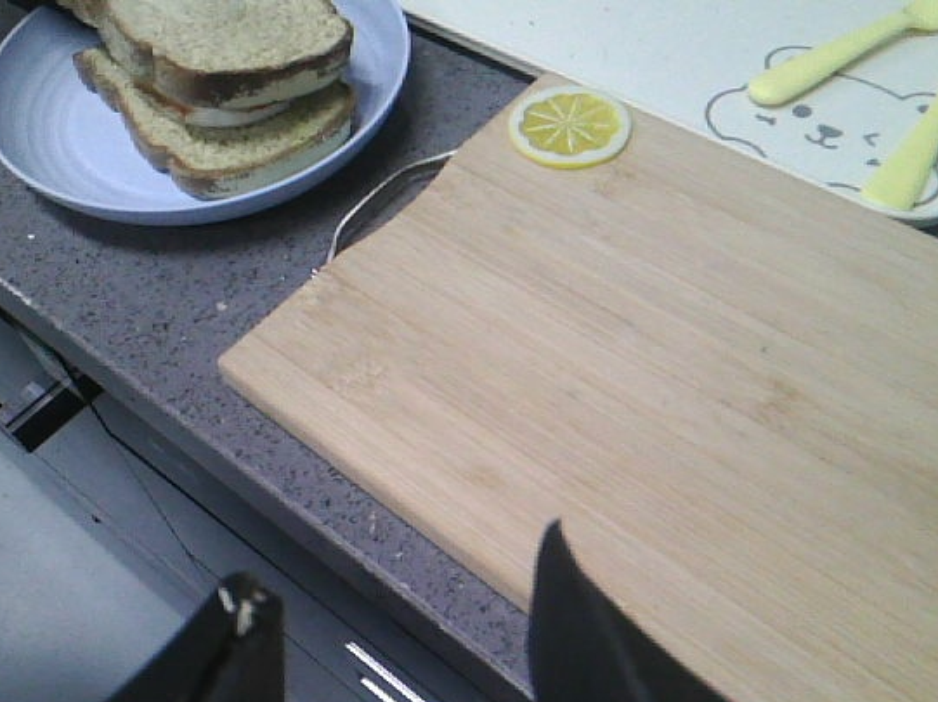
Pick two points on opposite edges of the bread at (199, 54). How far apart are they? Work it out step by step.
True size ≈ 12.4 cm
Edge pixels: (111, 54), (347, 54)
Apparent size = 347 − 111 = 236 px
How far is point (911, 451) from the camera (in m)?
0.308
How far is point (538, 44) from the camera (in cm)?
48.1
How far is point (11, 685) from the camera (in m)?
1.148
